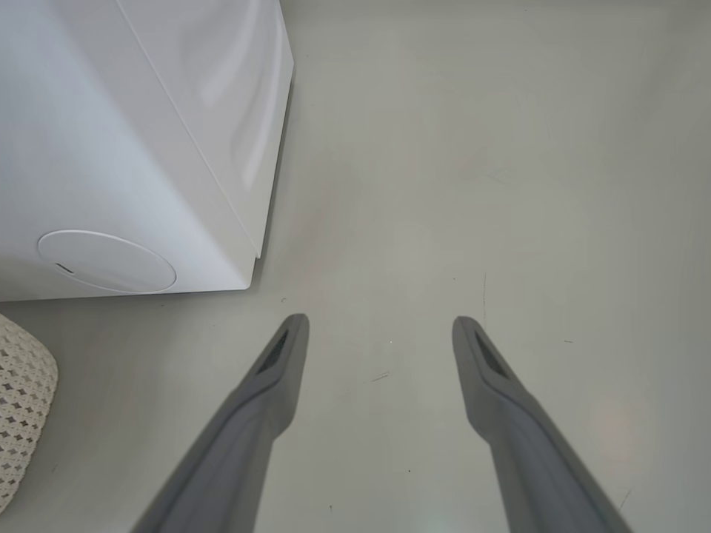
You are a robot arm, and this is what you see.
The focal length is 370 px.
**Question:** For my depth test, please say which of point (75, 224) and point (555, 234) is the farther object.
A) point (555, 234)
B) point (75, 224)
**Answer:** A) point (555, 234)

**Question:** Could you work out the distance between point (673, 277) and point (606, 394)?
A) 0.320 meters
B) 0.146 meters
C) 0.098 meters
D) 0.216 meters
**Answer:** B) 0.146 meters

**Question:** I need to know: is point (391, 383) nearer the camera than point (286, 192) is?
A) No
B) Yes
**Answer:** B) Yes

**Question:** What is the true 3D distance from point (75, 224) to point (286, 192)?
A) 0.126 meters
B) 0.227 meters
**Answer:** B) 0.227 meters

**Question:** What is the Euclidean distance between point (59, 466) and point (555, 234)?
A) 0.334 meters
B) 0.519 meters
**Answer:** B) 0.519 meters

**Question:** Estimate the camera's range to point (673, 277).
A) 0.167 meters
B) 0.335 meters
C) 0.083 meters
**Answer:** B) 0.335 meters

